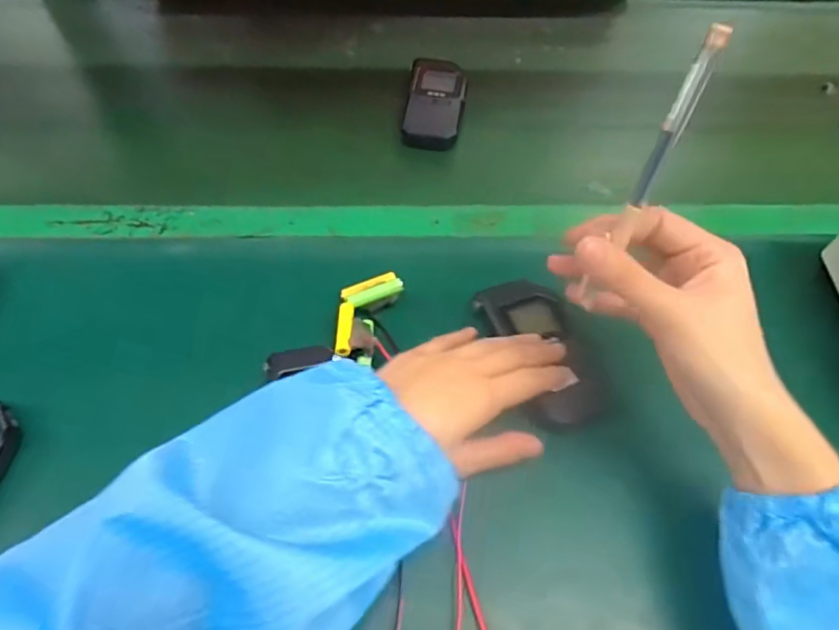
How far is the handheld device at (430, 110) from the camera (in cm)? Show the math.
Endpoints: (443, 60), (426, 150)
Physical size ≈ 9.1 cm
Size in pixels = sqrt((443 - 426)^2 + (150 - 60)^2) = 92 px
Focal length ≈ 540 px
Distance from the camera = focal length * physical size / size in pixels = 540 * 9.1 / 92 = 53.4 cm
